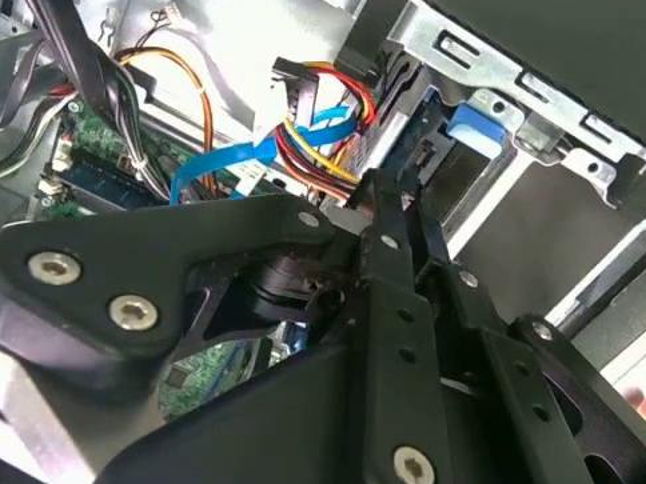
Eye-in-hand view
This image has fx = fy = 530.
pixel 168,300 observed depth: 0.075m
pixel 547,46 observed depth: 0.126m
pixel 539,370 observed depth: 0.093m
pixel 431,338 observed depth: 0.087m
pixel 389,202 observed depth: 0.136m
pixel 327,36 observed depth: 0.296m
